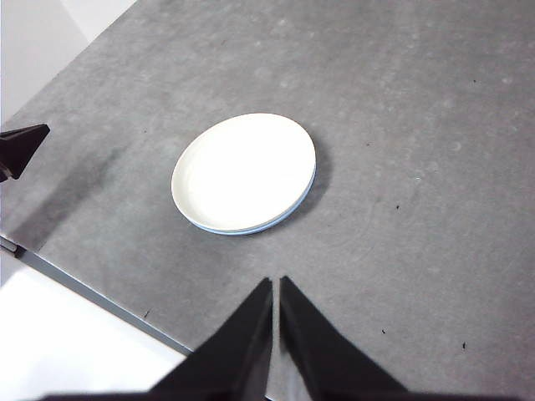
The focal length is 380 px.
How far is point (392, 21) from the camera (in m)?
0.658
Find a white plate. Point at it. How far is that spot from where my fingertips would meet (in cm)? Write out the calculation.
Where the fingertips would meet: at (277, 289), depth ≈ 12.3 cm
White plate: at (244, 175), depth ≈ 52.7 cm
Forward = object depth - fingertip depth = 52.7 - 12.3 = 40.4 cm
Right of the fingertips ≈ -4.3 cm
Down from the fingertips ≈ -6.4 cm
Distance = sqrt(forward^2 + right^2 + down^2) = sqrt(40.4^2 + (-4.3)^2 + (-6.4)^2) = 41.1 cm
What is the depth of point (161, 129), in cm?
63.7
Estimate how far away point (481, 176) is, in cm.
45.6
